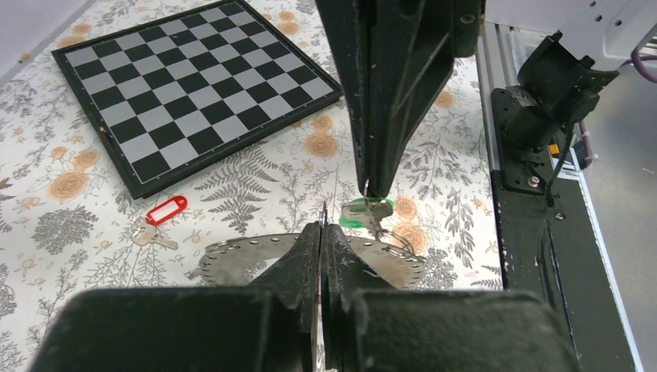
1. Tell me which of point (124, 113) and point (349, 39) sits nearer to the lens.
point (349, 39)
2. Find the distance between point (58, 122) and the camera.
44.7 cm
3. Along the viewing direction, how far away is point (43, 231)?
36.3 cm
4. Roughly how far is point (289, 223) from point (290, 153) in the actual scene?
10.6 cm
5. camera to point (495, 357) distance pls
2.9 cm
6. In this picture, how far from the camera is point (289, 223)?
39.2 cm
7. What distance is point (290, 153) from the camera at?
44.9 cm
